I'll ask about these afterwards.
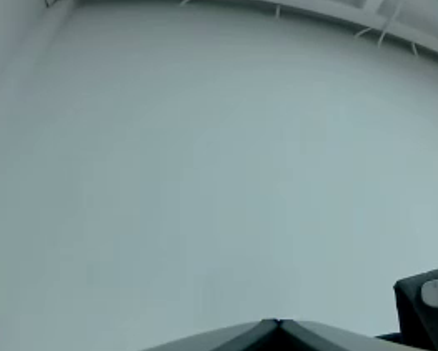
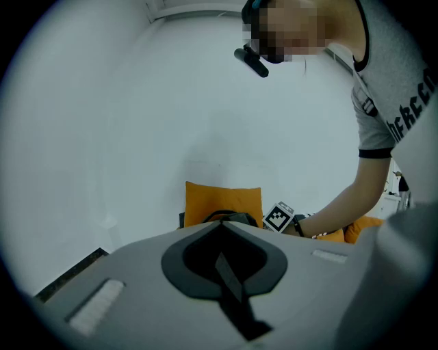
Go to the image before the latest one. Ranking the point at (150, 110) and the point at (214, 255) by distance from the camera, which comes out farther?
Between the point at (150, 110) and the point at (214, 255), the object deeper in the scene is the point at (150, 110).

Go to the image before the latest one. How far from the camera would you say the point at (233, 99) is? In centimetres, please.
The point at (233, 99) is at a depth of 104.9 cm.

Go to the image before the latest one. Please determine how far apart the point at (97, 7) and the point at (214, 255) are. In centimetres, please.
The straight-line distance between the point at (97, 7) and the point at (214, 255) is 156.6 cm.

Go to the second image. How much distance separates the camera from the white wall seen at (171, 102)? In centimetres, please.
The white wall seen at (171, 102) sits 53.2 cm from the camera.

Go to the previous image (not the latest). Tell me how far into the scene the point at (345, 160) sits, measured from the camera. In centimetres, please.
The range from the camera to the point at (345, 160) is 93.8 cm.

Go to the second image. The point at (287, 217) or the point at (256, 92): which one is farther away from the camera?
In terms of distance to the camera, between the point at (287, 217) and the point at (256, 92) the larger belongs to the point at (256, 92).

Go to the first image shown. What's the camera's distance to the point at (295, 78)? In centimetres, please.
From the lens, the point at (295, 78) is about 114.3 cm away.

